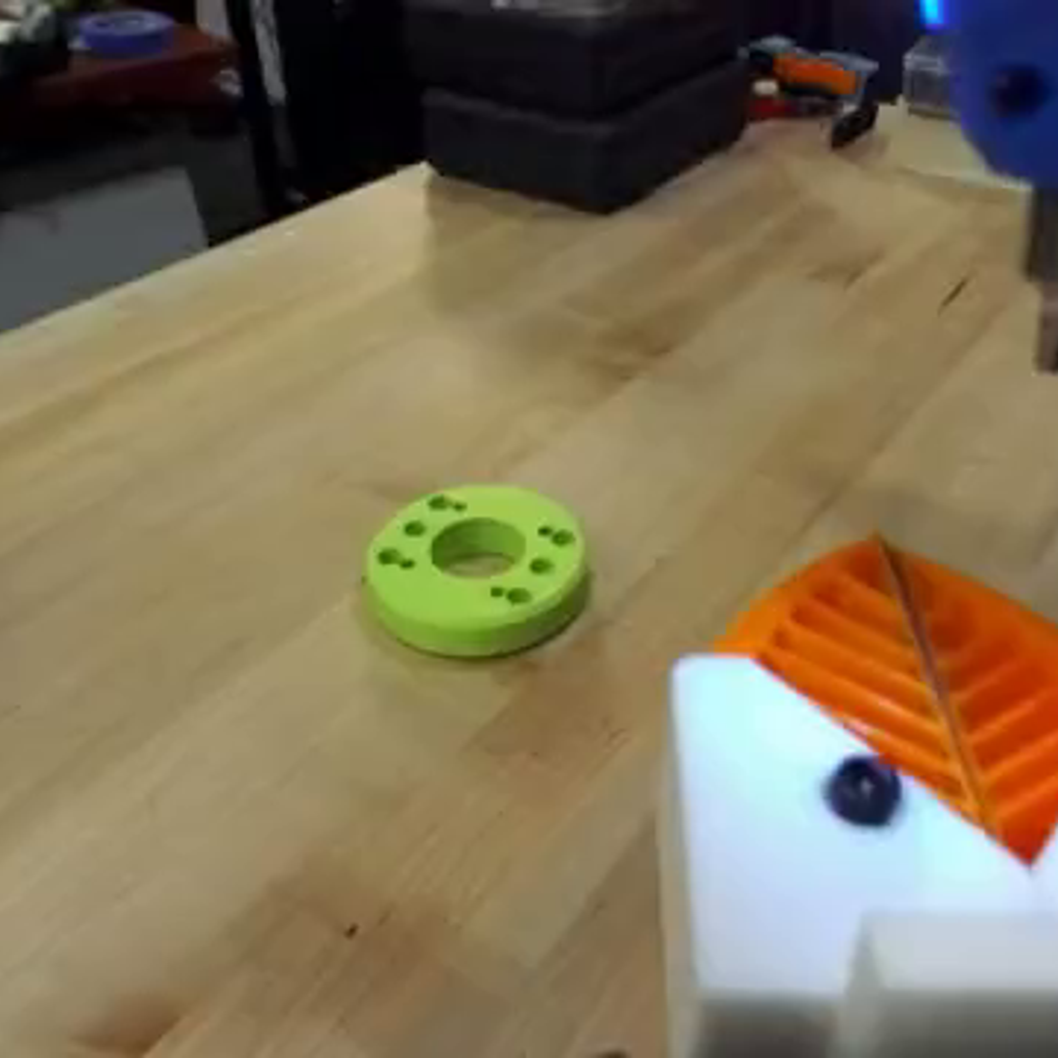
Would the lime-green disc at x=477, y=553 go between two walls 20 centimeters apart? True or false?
True

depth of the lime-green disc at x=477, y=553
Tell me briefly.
It's about 44.7 centimeters away.

